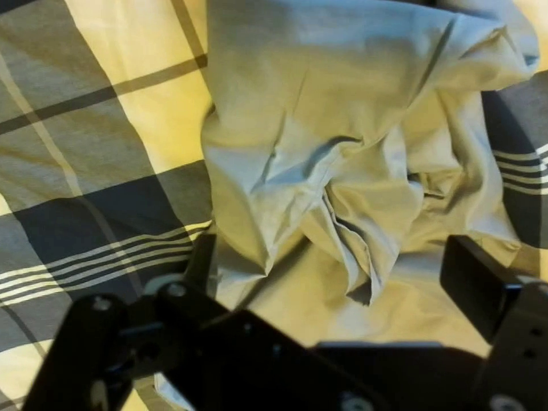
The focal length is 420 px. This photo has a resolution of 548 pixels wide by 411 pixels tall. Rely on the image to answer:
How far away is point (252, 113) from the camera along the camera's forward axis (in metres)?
0.301

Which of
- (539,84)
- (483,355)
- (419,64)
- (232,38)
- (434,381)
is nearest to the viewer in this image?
(434,381)

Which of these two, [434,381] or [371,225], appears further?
[371,225]

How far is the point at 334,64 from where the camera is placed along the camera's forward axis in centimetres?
26.5

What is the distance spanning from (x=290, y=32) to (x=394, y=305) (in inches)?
11.30

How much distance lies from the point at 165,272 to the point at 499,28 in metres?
0.341

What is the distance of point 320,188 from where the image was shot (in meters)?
0.303

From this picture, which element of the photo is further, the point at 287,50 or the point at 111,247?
the point at 111,247

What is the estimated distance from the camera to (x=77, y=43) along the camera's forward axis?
1.037 feet

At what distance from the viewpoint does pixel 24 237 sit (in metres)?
0.402

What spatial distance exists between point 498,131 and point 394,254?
0.415 feet

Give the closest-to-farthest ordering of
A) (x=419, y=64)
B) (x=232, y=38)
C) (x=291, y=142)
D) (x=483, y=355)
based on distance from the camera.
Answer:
(x=419, y=64) → (x=232, y=38) → (x=291, y=142) → (x=483, y=355)

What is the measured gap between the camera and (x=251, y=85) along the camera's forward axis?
0.286 metres

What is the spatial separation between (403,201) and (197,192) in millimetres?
176

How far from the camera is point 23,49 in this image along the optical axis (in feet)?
1.047

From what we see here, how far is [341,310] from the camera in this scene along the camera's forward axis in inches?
16.42

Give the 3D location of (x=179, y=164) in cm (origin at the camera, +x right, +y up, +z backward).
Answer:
(-8.4, 3.6, -36.6)

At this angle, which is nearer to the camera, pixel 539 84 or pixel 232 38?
pixel 232 38

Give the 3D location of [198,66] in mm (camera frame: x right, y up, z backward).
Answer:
(-59, 108, -324)

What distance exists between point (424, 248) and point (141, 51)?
0.298 m

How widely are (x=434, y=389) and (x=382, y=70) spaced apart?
8.46 inches

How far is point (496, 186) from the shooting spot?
1.165 ft

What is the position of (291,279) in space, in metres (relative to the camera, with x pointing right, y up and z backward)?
(0.017, -0.070, -0.397)
